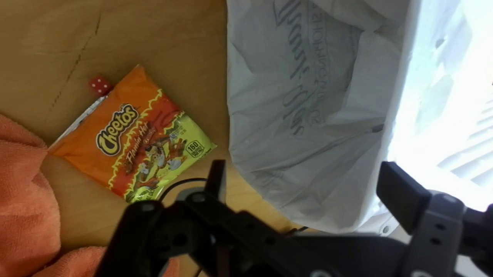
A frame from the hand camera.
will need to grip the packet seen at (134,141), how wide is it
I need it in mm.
Around 113 mm across.
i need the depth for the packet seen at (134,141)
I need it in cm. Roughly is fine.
Roughly 30 cm.
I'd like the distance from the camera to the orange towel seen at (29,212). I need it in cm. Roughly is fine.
It's roughly 25 cm from the lens.
